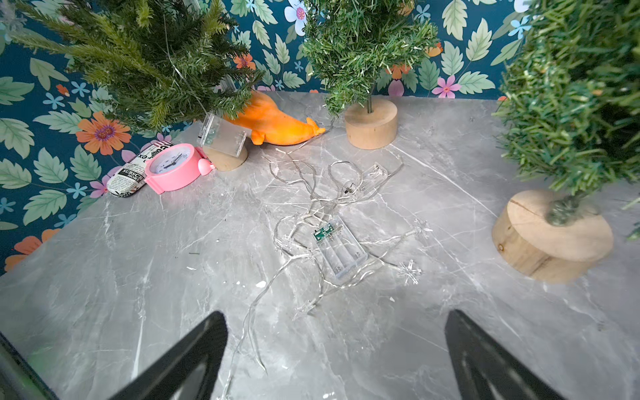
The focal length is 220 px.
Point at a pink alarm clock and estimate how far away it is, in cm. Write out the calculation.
Location: (181, 163)
Edges: (166, 148), (186, 185)
Apparent span = sqrt((186 - 166)^2 + (185 - 148)^2) = 42 px
Real span: about 9.3 cm
Depth = focal length * real span / apparent span = 220 * 9.3 / 42 = 48.7 cm
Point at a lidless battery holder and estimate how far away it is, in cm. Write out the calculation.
Location: (343, 252)
Edges: (323, 258), (353, 236)
Apparent span = sqrt((353 - 323)^2 + (258 - 236)^2) = 37 px
Real span: about 5.4 cm
Depth = focal length * real span / apparent span = 220 * 5.4 / 37 = 32.1 cm
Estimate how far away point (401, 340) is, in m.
0.246
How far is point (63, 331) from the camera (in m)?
0.316
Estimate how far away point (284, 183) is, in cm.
43.8
